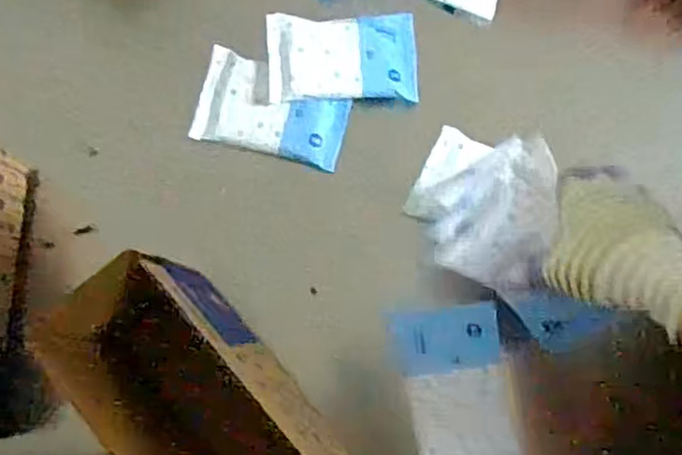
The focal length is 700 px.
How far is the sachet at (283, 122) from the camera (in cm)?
63.6
